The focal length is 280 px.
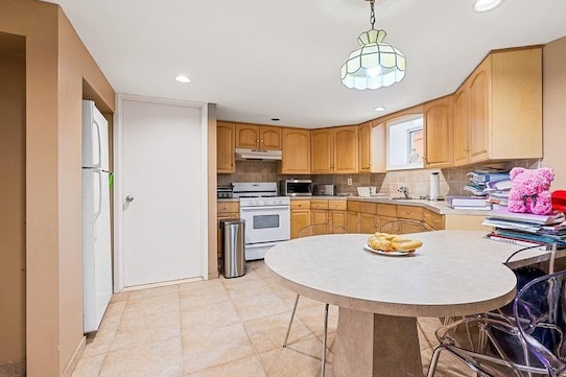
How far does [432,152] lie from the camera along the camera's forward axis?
3033 millimetres

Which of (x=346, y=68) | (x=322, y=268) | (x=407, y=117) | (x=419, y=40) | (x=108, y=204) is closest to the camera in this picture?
(x=322, y=268)

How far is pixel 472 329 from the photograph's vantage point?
6.55 ft

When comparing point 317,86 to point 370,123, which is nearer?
point 317,86

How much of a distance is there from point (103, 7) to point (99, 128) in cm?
94

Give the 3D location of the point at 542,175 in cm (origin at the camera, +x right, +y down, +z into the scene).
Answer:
(145, -7, 147)

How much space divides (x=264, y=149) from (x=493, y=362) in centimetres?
371

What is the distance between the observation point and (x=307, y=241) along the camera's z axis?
154cm

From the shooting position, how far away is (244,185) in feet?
14.9

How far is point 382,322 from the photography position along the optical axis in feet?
3.67

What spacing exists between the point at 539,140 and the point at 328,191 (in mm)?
3183

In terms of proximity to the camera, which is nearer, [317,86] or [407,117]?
[317,86]

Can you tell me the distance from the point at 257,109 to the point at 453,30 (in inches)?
90.8

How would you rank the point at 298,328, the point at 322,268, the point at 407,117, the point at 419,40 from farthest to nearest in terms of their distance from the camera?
the point at 407,117
the point at 298,328
the point at 419,40
the point at 322,268

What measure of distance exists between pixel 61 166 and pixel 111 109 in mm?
1455

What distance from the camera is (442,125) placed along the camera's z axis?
9.48 feet

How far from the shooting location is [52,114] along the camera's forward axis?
1.51 metres

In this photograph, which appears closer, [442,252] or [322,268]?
[322,268]

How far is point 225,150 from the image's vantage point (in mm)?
4094

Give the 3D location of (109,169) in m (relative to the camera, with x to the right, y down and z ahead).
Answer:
(-1.67, -0.19, 2.80)

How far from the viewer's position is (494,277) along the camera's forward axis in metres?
0.92

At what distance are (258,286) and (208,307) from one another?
2.05ft

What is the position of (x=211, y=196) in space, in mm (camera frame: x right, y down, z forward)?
(-805, 91, 3253)
